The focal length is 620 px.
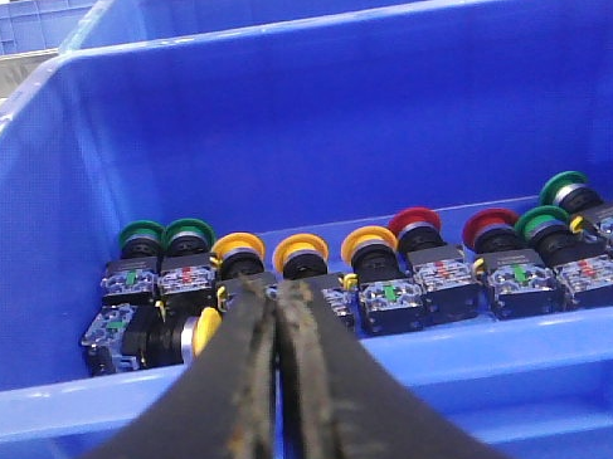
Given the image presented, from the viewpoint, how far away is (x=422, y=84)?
43.3 cm

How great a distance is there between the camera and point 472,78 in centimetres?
43.5

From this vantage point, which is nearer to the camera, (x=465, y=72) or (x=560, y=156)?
(x=465, y=72)

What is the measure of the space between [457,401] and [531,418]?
0.065ft

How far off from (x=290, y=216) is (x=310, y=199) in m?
0.021

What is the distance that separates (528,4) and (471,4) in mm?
38

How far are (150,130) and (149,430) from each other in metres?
0.383

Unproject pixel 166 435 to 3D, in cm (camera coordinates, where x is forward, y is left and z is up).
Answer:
(6.7, 1.5, -2.2)

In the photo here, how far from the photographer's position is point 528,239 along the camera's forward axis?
41.2 centimetres

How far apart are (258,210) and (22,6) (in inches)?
45.70

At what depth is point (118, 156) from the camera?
43.5 centimetres

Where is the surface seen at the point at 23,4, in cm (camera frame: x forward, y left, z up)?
(133.3, 63.6, 50.5)

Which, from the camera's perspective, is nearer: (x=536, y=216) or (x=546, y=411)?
(x=546, y=411)

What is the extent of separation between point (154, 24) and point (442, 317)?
501 millimetres

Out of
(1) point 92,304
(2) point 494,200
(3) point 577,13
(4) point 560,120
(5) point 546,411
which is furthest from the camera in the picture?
(2) point 494,200

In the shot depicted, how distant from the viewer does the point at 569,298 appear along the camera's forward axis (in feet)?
1.207

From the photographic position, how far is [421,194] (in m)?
0.480

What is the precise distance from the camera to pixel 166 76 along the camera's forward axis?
16.12 inches

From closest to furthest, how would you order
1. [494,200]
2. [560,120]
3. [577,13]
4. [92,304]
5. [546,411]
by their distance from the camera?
[546,411] < [92,304] < [577,13] < [560,120] < [494,200]

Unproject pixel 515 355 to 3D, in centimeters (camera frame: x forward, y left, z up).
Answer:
(15.2, -4.9, -2.9)

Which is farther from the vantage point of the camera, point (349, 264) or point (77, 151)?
point (349, 264)

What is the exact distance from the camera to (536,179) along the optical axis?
484 millimetres

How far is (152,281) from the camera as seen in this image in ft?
1.302
